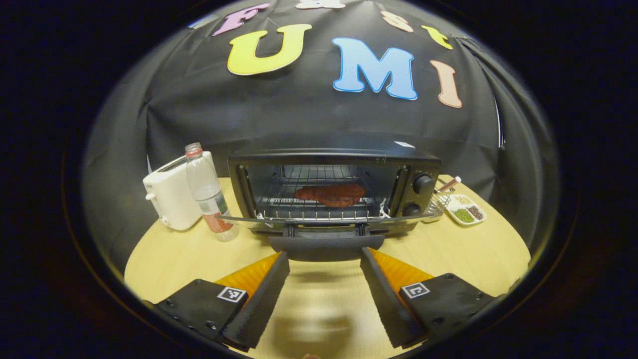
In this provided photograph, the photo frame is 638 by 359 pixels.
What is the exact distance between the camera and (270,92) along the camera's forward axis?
477mm

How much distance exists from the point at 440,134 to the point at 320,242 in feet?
2.586

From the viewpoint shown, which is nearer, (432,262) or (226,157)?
(432,262)

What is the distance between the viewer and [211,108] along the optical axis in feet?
1.542

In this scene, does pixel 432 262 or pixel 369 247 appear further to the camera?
pixel 432 262

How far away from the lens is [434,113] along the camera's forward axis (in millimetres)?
518

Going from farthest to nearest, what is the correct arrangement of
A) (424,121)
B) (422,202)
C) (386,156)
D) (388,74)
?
(424,121), (388,74), (422,202), (386,156)

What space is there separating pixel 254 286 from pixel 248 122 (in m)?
0.605

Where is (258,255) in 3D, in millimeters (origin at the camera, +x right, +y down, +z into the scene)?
(-110, 148, 248)

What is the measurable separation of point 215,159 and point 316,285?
0.657 m

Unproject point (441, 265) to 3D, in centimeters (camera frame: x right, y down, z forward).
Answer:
(22.8, 17.3, 19.1)

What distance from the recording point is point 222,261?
0.221m

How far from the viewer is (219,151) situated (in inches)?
22.19

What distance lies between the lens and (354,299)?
0.165 metres

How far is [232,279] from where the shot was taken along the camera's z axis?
3.13 inches

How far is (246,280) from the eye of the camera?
0.082 meters

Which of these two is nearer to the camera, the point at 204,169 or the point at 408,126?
the point at 204,169

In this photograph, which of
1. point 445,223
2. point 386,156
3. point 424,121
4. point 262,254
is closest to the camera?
point 386,156

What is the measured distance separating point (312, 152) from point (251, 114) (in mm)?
483

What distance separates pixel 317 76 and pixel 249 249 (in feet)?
2.071

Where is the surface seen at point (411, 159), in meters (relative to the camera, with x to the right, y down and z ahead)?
(0.122, -0.036, 0.184)

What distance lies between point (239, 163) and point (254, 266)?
0.147m

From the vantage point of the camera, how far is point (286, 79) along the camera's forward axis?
1.501 ft
